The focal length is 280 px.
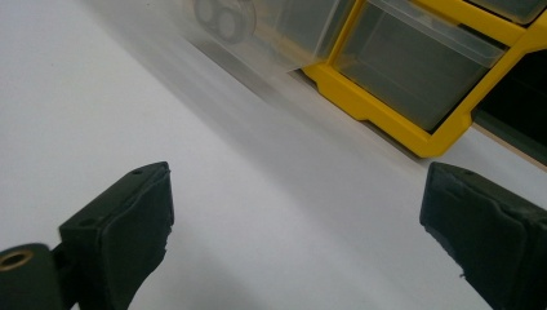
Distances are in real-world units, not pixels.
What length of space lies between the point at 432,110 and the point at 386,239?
0.420 feet

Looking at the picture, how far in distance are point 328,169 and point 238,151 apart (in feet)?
0.220

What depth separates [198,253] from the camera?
0.131 meters

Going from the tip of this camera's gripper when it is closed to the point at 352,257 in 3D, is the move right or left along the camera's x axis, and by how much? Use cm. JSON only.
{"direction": "right", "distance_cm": 3.6}

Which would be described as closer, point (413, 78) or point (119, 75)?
point (119, 75)

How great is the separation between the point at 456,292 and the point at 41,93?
0.275m

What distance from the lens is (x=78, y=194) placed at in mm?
133

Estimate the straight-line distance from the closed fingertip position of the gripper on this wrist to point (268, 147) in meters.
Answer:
0.090

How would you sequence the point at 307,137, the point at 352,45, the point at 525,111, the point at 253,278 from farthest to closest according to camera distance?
the point at 525,111, the point at 352,45, the point at 307,137, the point at 253,278

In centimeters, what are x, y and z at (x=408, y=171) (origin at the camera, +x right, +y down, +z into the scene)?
(11.6, 1.4, 23.9)

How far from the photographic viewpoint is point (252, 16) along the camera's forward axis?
213 mm

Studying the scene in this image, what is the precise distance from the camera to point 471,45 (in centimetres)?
20.1

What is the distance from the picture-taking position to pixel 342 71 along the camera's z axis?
0.918 feet

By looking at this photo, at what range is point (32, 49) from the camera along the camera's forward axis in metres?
0.196

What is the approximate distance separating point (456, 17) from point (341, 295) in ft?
0.681

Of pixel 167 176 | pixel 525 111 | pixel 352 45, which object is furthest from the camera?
pixel 525 111

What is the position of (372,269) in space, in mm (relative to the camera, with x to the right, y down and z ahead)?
(55, 64, 155)

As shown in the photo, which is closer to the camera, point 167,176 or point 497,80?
point 167,176

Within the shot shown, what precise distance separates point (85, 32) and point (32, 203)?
17.3 centimetres

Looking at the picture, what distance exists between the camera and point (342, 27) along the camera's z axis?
259 mm

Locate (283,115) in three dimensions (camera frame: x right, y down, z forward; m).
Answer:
(0.009, -0.033, 0.237)

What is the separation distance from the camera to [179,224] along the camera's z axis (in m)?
0.139

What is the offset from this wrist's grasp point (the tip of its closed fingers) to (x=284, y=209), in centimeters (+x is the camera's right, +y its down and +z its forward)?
(-0.2, 2.6, 5.3)

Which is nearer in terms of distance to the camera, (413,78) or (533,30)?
(533,30)

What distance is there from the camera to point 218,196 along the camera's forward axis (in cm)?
15.7

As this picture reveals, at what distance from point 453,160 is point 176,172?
0.274m

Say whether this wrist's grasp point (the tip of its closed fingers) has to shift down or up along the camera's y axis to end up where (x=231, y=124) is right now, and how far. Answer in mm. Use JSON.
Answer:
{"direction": "up", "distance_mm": 29}
